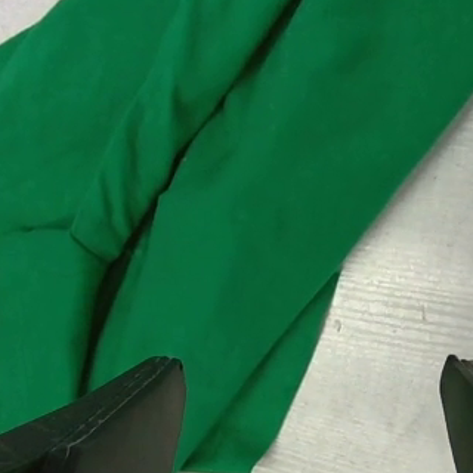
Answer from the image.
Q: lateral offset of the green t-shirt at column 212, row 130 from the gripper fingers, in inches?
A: Left 1.5 inches.
